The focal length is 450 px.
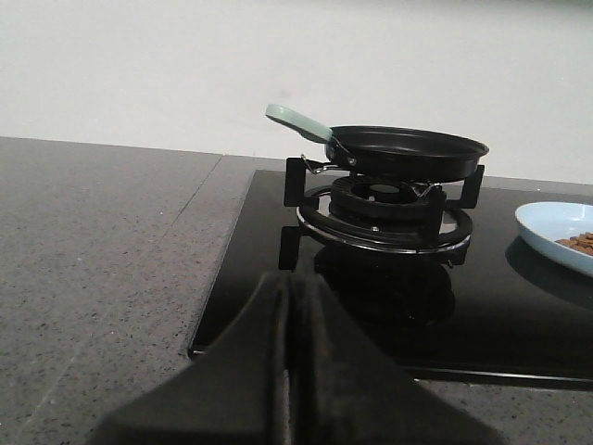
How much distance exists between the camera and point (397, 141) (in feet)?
1.72

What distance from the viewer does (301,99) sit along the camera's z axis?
70.8 centimetres

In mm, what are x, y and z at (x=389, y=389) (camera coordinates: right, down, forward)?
(14, 27, 67)

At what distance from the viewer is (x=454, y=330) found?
0.962ft

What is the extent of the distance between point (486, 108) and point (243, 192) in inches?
16.40

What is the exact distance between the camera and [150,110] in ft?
2.34

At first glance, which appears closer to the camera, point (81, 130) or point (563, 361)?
point (563, 361)

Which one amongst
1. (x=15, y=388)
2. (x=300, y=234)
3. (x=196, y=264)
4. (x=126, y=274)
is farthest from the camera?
(x=300, y=234)

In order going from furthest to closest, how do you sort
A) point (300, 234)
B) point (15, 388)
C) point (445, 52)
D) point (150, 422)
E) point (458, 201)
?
point (445, 52) > point (458, 201) > point (300, 234) > point (15, 388) > point (150, 422)

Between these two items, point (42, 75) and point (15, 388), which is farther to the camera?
point (42, 75)

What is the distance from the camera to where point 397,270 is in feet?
1.22

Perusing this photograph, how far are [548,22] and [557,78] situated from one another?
0.08 m

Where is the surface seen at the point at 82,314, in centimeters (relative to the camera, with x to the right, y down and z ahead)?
(-13.4, 7.1, 28.7)

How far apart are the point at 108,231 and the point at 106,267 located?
73 mm

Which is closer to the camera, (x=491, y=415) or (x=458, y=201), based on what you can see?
(x=491, y=415)

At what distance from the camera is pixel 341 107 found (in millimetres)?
712

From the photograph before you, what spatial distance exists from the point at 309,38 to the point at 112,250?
448 mm

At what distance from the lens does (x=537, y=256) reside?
423mm

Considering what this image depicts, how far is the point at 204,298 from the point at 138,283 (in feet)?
0.17

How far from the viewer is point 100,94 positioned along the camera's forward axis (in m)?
0.70

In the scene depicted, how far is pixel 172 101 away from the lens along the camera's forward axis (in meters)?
0.71

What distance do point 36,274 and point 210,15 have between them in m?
0.47

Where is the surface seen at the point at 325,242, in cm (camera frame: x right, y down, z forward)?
(2.6, 3.7, 41.2)
